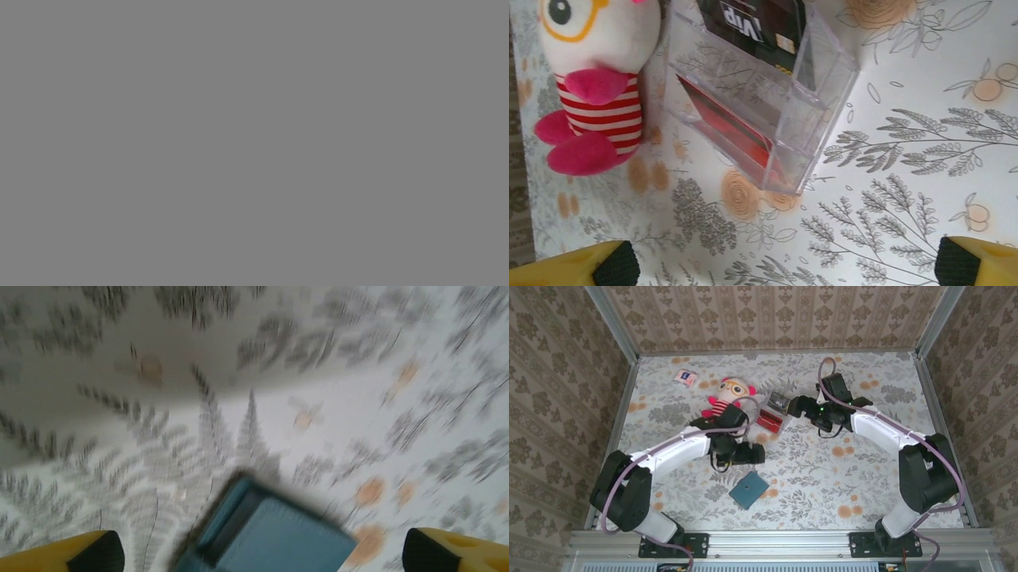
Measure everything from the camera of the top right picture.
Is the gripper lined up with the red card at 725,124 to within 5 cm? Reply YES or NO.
YES
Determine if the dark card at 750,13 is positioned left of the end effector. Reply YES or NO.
YES
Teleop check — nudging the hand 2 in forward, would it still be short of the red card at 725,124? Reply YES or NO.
YES
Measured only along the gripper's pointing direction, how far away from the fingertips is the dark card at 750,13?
105 mm
